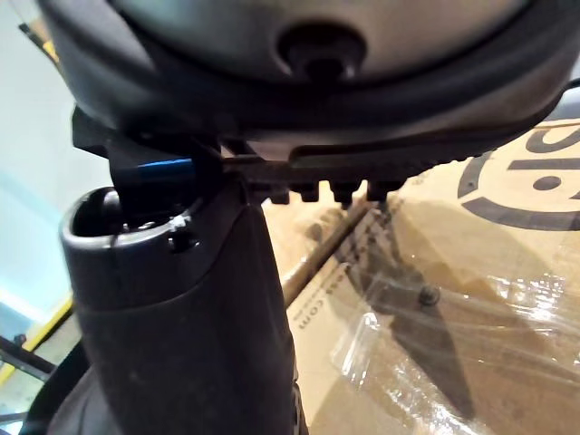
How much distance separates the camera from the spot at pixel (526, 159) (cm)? about 14.4 centimetres
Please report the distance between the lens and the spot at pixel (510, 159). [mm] about 150 millimetres
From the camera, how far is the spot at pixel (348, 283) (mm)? about 156 millimetres
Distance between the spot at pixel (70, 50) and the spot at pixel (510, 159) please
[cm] about 18.9 centimetres
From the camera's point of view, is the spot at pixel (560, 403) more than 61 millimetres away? yes
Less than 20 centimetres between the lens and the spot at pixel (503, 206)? yes
